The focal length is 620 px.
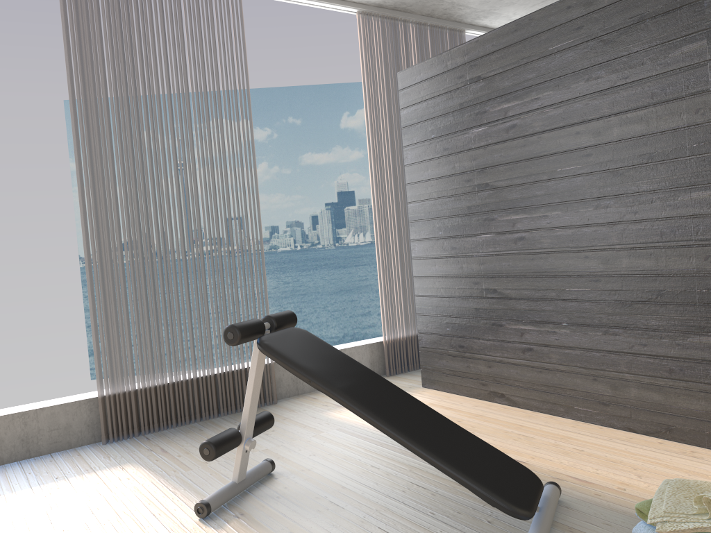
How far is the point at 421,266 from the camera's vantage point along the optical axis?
4113mm

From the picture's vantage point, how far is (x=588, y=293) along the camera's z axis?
3.09 metres

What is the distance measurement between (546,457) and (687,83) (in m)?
1.72

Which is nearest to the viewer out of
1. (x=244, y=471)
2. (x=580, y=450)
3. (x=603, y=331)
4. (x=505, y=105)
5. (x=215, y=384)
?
(x=244, y=471)

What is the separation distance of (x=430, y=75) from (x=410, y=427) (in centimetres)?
249

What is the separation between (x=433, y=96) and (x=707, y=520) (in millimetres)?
2845

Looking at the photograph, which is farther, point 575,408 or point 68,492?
point 575,408

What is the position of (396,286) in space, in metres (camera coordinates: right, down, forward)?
(0.31, 0.15, 4.69)

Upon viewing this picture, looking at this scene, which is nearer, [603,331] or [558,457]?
[558,457]

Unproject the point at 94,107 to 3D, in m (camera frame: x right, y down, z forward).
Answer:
(-1.48, -0.90, 3.48)

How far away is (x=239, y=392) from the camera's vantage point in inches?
159

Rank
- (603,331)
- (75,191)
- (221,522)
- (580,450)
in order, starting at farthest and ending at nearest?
(75,191) → (603,331) → (580,450) → (221,522)

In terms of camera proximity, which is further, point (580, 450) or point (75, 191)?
point (75, 191)

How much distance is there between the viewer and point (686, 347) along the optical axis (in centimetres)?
271

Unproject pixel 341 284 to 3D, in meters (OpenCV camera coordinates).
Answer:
(-0.74, 0.96, 33.45)

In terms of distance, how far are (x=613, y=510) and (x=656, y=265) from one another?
115cm

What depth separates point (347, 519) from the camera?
7.46ft

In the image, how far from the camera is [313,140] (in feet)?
109

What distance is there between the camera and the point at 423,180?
403cm

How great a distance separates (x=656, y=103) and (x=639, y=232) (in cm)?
58

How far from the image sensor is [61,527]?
94.8 inches

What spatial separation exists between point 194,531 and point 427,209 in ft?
8.04

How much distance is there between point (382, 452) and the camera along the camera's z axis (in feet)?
9.73
